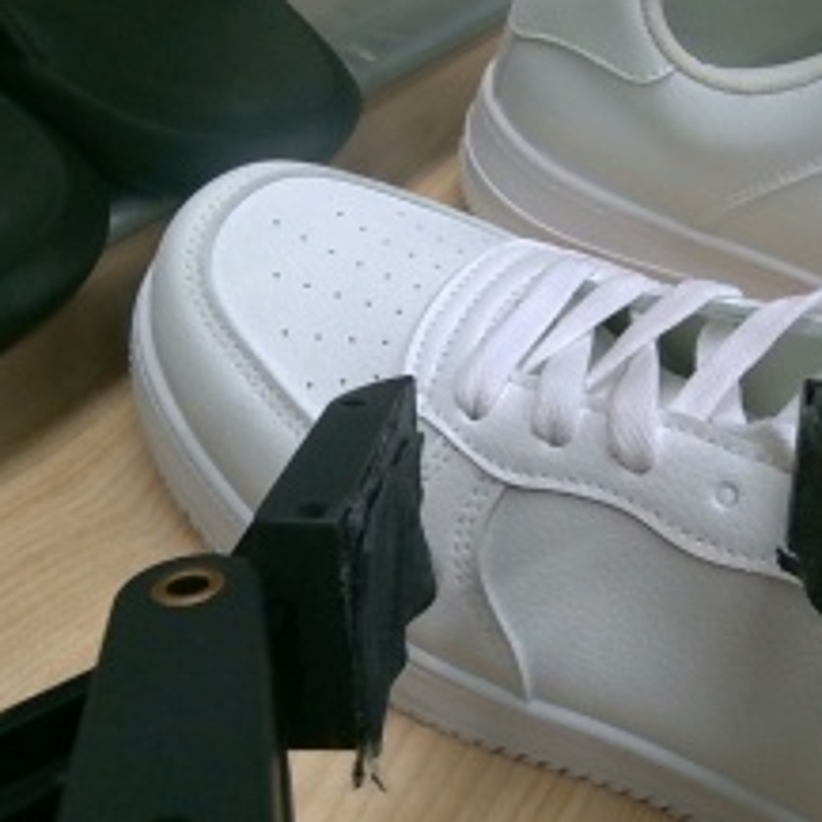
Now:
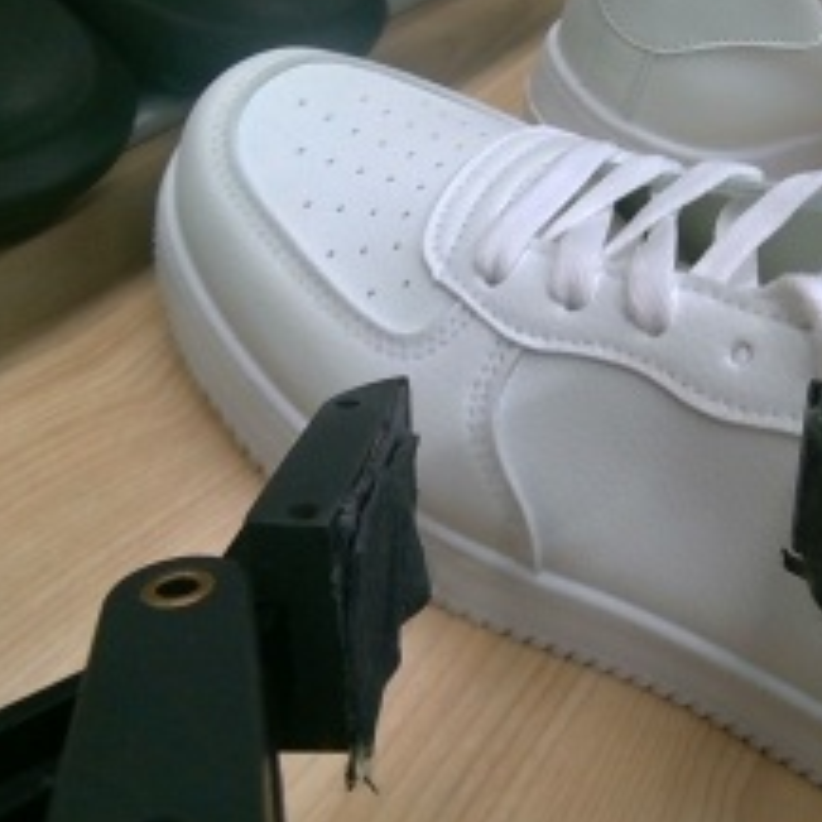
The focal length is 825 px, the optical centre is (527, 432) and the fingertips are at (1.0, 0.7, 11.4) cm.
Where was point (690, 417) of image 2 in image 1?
[676, 556]
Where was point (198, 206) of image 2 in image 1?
[174, 334]
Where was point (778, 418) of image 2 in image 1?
[766, 562]
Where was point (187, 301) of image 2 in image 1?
[163, 423]
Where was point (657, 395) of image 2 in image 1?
[643, 534]
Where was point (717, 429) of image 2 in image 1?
[704, 568]
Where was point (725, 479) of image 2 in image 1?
[714, 615]
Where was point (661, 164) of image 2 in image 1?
[640, 284]
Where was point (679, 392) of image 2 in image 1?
[666, 532]
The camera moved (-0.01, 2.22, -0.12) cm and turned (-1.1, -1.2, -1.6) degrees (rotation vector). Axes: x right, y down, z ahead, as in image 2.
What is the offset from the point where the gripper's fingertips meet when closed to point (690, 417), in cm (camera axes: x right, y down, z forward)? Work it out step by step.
In image 1: (676, 556)
Lens distortion: small
With the camera's turn undone = (676, 556) rotated by (1.1, 1.2, 1.6) degrees = (690, 545)
Parallax in y = 545 - 417 = 128 px
Pixels from centre = 545 - 432 = 113 px
Depth = (focal length * move down - pixels from centre * move ahead) / parallax = (825 * 2.22 - 113 * (-0.12)) / 128 = (1831.5 - (-13.56)) / 128 = 1845.06 / 128 = 14.4 cm
Right of the camera = (x - centre x) * depth / focal length = (690 - 527) * 14.4 / 825 = 2.8 cm
Down from the camera = (y - centre y) * depth / focal length = (417 - 432) * 14.4 / 825 = -0.3 cm
From the fingertips = (right, down, depth) - fingertips = (2.8, -0.3, 14.4) - (1.0, 0.7, 11.4) = (1.8, -1.0, 3.0) cm
If I closed now, would that point be between the fingertips? no
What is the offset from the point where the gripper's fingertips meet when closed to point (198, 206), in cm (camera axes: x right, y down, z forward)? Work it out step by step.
In image 1: (174, 334)
Lens distortion: small
With the camera's turn undone = (174, 334) rotated by (1.1, 1.2, 1.6) degrees = (196, 309)
Parallax in y = 309 - 206 = 103 px
Pixels from centre = 309 - 432 = -123 px
Depth = (focal length * move down - pixels from centre * move ahead) / parallax = (825 * 2.22 - (-123) * (-0.12)) / 103 = (1831.5 - 14.76) / 103 = 1816.74 / 103 = 17.6 cm
Right of the camera = (x - centre x) * depth / focal length = (198 - 527) * 17.6 / 825 = -7.0 cm
Down from the camera = (y - centre y) * depth / focal length = (206 - 432) * 17.6 / 825 = -4.8 cm
From the fingertips = (right, down, depth) - fingertips = (-7.0, -4.8, 17.6) - (1.0, 0.7, 11.4) = (-8.0, -5.5, 6.2) cm
If I closed now, would that point be between the fingertips? no
